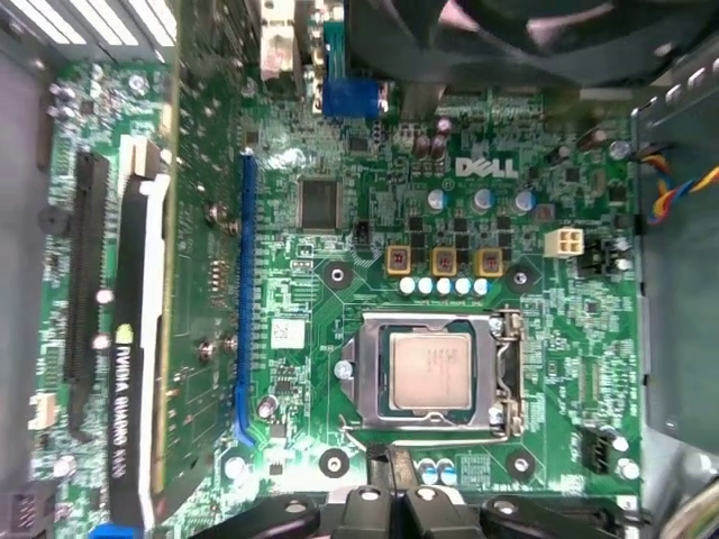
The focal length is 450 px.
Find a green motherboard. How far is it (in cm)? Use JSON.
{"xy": [552, 372], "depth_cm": 18.1}
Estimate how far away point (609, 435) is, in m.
0.17
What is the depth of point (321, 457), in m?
0.17
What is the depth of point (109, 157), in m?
0.18
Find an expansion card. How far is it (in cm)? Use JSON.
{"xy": [129, 372], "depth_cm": 10.7}
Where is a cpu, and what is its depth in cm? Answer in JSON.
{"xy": [433, 372], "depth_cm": 17.5}
